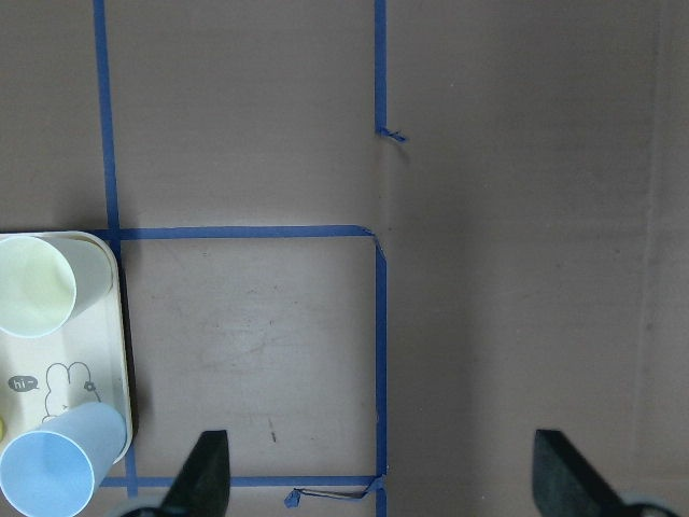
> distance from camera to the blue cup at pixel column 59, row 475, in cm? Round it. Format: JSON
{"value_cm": 43}
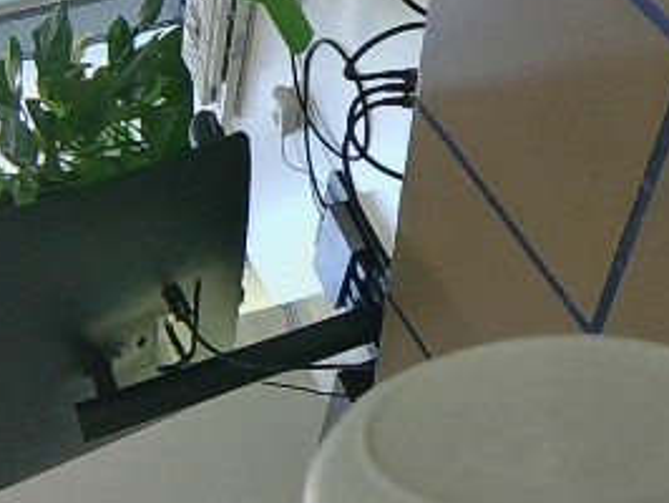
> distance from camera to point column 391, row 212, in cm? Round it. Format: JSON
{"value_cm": 113}
